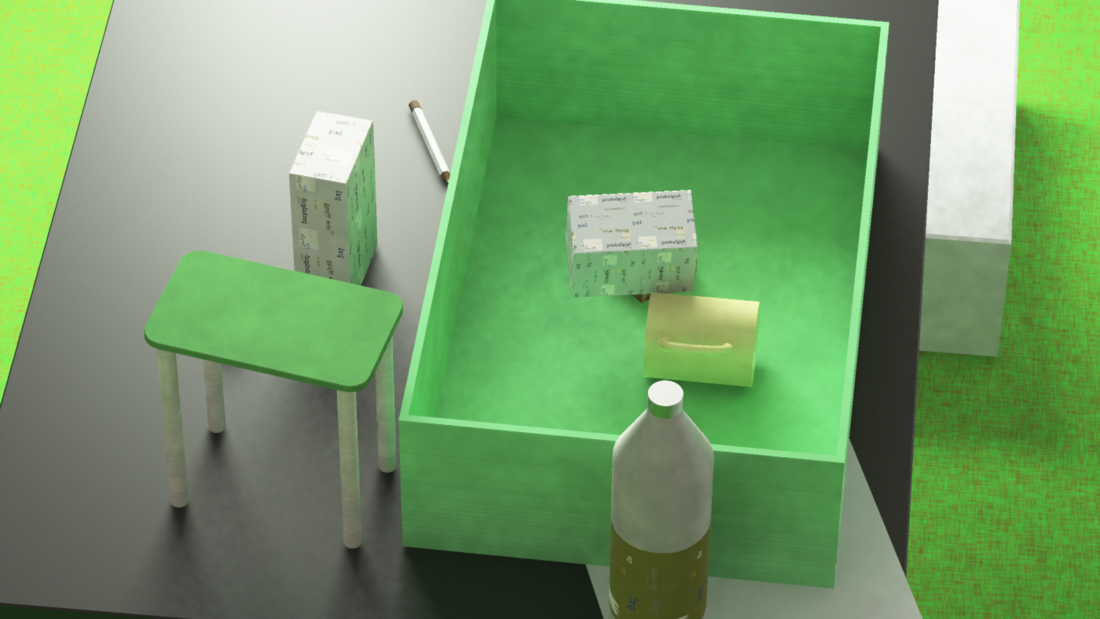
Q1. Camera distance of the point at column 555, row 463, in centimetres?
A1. about 361 centimetres

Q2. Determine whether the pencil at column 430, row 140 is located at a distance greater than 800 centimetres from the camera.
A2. no

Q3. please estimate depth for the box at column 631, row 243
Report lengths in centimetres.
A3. about 380 centimetres

